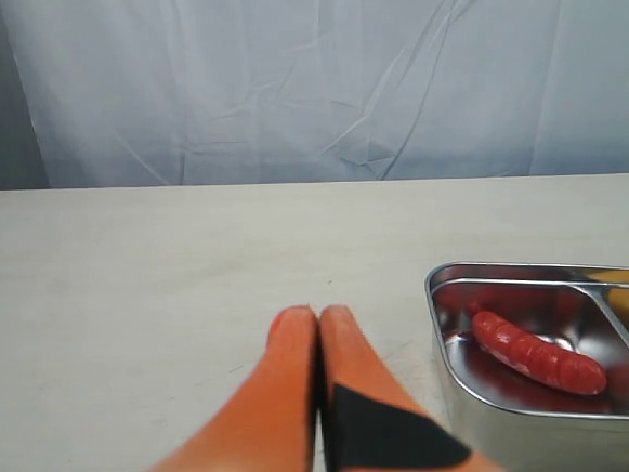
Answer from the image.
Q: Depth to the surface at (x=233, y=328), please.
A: The distance between the camera and the surface at (x=233, y=328) comes out to 17.6 inches.
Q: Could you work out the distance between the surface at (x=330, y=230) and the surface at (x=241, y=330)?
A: From the surface at (x=330, y=230) to the surface at (x=241, y=330) it is 7.6 inches.
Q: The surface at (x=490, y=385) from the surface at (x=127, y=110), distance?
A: Straight-line distance, the surface at (x=490, y=385) to the surface at (x=127, y=110): 22.2 inches.
